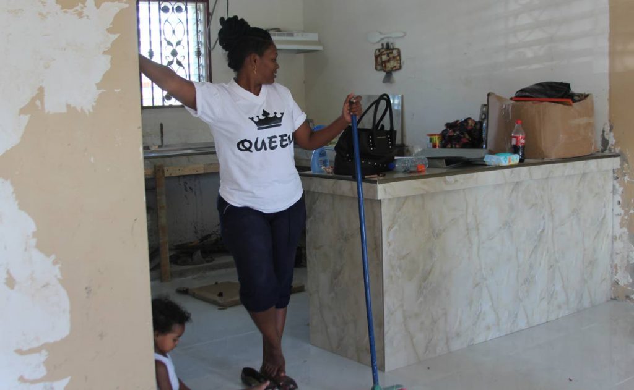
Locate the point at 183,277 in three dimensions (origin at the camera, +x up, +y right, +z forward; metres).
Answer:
(-0.62, -1.00, 5.11)

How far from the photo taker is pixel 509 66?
4535 millimetres

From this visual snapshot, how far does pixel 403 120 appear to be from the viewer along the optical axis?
5.48m

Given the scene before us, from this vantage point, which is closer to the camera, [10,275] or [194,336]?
[10,275]

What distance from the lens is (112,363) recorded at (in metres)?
1.92

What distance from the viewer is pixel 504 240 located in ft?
11.5

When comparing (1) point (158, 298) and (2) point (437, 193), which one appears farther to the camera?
(2) point (437, 193)

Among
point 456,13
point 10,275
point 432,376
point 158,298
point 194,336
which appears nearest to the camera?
point 10,275

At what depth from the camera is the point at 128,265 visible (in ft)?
6.32

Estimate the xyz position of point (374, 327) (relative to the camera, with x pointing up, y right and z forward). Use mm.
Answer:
(-602, 259, 3090)

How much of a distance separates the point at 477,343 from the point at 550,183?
98 centimetres

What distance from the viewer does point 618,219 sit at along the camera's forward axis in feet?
13.3

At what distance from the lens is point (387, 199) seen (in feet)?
9.82

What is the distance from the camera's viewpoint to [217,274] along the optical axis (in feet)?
17.1

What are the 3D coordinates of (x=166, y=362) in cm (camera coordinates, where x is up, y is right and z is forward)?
(-57, -51, 234)

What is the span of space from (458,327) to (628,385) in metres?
0.79

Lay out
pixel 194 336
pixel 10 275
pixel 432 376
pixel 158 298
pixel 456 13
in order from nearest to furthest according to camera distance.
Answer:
1. pixel 10 275
2. pixel 158 298
3. pixel 432 376
4. pixel 194 336
5. pixel 456 13

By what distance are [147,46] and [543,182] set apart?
3494 millimetres

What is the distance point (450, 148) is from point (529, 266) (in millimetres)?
1043

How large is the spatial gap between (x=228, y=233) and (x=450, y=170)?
116 centimetres

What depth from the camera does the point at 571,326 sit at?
3.66 meters

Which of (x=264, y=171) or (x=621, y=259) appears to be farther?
(x=621, y=259)

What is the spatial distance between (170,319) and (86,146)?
0.81 m
